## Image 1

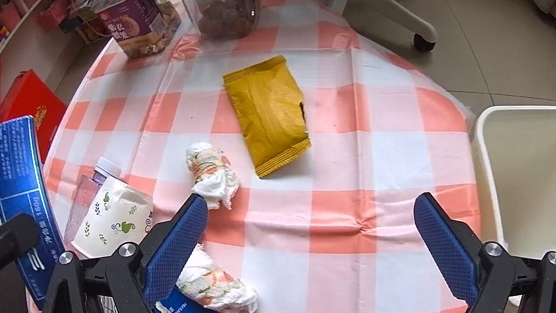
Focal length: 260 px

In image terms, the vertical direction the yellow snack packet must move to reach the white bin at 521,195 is down.
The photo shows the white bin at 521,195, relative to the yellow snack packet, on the right.
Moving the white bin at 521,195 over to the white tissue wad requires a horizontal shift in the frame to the left.
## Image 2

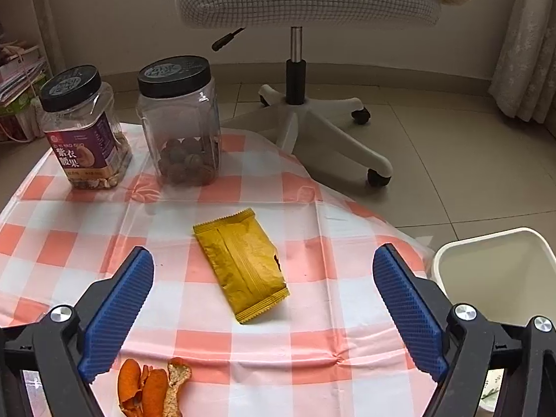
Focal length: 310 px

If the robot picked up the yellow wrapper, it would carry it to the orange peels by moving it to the left in the frame.
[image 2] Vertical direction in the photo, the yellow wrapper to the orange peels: down.
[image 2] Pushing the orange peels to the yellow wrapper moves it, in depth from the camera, farther
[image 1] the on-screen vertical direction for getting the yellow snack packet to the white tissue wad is down
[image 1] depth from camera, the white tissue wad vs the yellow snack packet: closer
